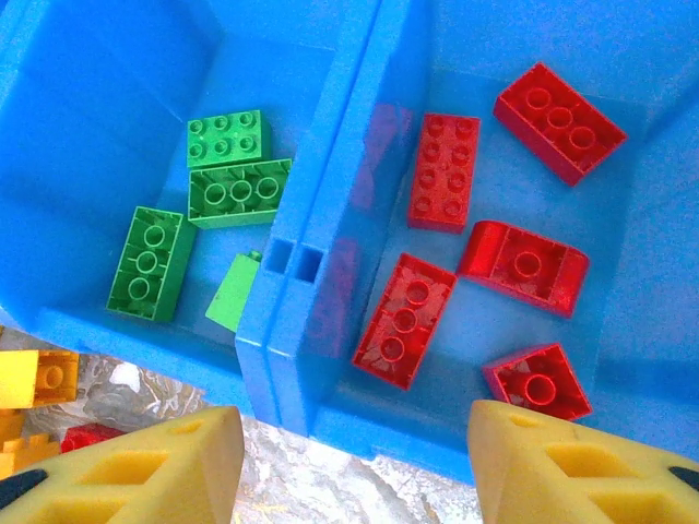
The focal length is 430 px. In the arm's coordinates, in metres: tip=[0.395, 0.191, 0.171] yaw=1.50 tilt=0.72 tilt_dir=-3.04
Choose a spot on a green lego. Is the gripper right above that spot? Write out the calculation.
Green lego: pixel (236, 137)
Going straight down, the gripper lands at: (393, 395)
Error right in the image ≈ -0.087 m
Error up in the image ≈ 0.152 m
Image right, in the arm's axes = (cos(yaw), sin(yaw)) = (cos(1.50), sin(1.50)) = (0.071, 0.997)
Image up, in the arm's axes = (-sin(yaw), cos(yaw)) = (-0.997, 0.071)
Move = error right × image right + error up × image up = -0.087 × (0.071, 0.997) + 0.152 × (-0.997, 0.071) = (-0.158, -0.076) m
Goal = tip + move = (0.395, 0.191) + (-0.158, -0.076) = (0.237, 0.115) m
Length of the move = √((-0.158)² + (-0.076)²) = 0.175 m
Lined up (within 0.02 m)? 0.175 ≥ 0.02, so no
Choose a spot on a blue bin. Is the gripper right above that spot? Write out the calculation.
Blue bin: pixel (440, 55)
Going straight down, the gripper lands at: (393, 395)
Error right in the image ≈ 0.039 m
Error up in the image ≈ 0.201 m
Image right, in the arm's axes = (cos(yaw), sin(yaw)) = (cos(1.50), sin(1.50)) = (0.071, 0.997)
Image up, in the arm's axes = (-sin(yaw), cos(yaw)) = (-0.997, 0.071)
Move = error right × image right + error up × image up = 0.039 × (0.071, 0.997) + 0.201 × (-0.997, 0.071) = (-0.198, 0.053) m
Goal = tip + move = (0.395, 0.191) + (-0.198, 0.053) = (0.197, 0.244) m
Length of the move = √((-0.198)² + 0.053²) = 0.205 m
Lined up (within 0.02 m)? 0.205 ≥ 0.02, so no
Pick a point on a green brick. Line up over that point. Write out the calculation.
Green brick: pixel (158, 245)
Going straight down, the gripper lands at: (393, 395)
Error right in the image ≈ -0.130 m
Error up in the image ≈ 0.087 m
Image right, in the arm's axes = (cos(yaw), sin(yaw)) = (cos(1.50), sin(1.50)) = (0.071, 0.997)
Image up, in the arm's axes = (-sin(yaw), cos(yaw)) = (-0.997, 0.071)
Move = error right × image right + error up × image up = -0.130 × (0.071, 0.997) + 0.087 × (-0.997, 0.071) = (-0.096, -0.123) m
Goal = tip + move = (0.395, 0.191) + (-0.096, -0.123) = (0.299, 0.068) m
Length of the move = √((-0.096)² + (-0.123)²) = 0.156 m
Already lined up (within 0.02 m)? 0.156 ≥ 0.02, so no
